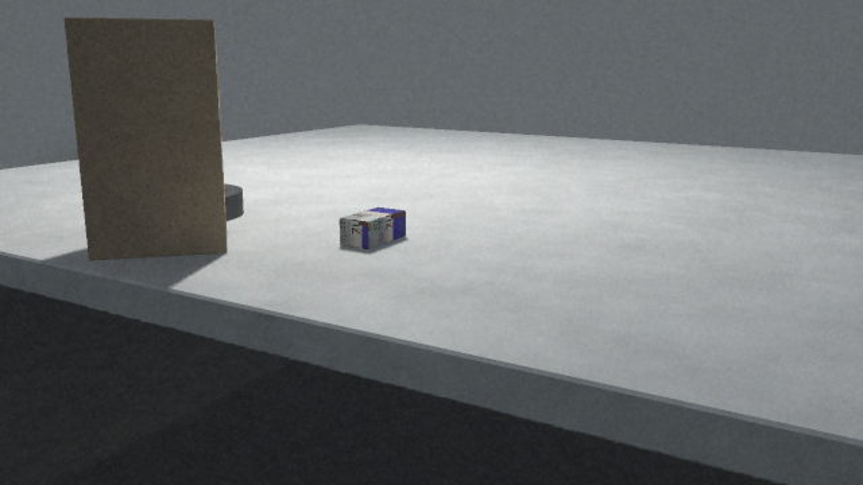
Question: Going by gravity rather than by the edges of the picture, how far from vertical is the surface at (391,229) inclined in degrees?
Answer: 0

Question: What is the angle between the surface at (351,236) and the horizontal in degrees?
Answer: 90

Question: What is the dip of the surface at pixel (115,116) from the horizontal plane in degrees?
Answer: 90

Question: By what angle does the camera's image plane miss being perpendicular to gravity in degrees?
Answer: 76

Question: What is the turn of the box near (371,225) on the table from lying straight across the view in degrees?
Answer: 60

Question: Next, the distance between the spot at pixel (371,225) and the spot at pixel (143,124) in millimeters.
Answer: 194

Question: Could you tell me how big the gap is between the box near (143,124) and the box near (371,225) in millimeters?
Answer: 93

